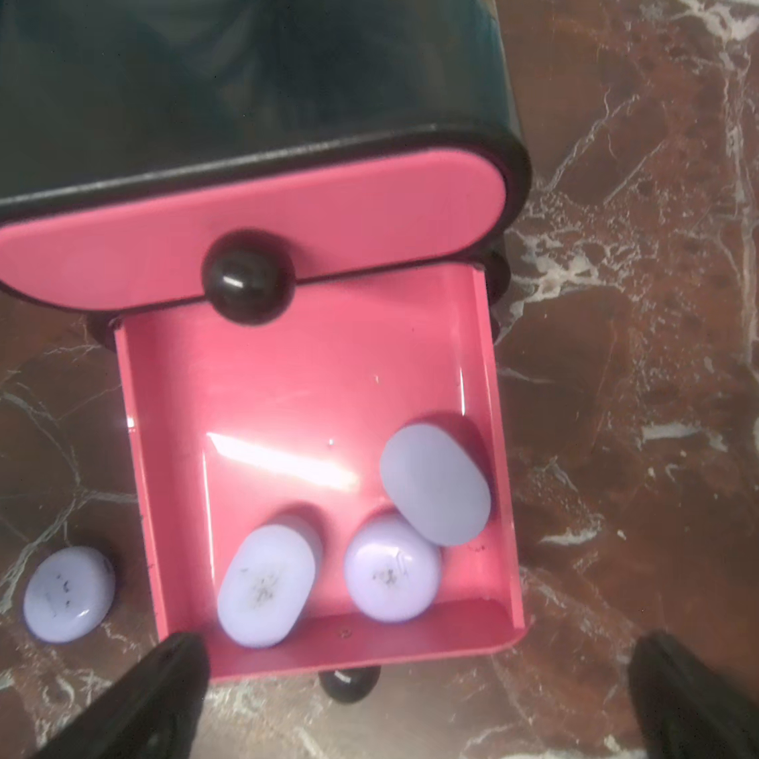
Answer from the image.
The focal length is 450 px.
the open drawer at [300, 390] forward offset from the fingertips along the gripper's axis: 5.9 inches
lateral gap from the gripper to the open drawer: Left: 2.4 inches
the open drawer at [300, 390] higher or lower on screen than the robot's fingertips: Higher
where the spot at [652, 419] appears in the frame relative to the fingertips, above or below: Above
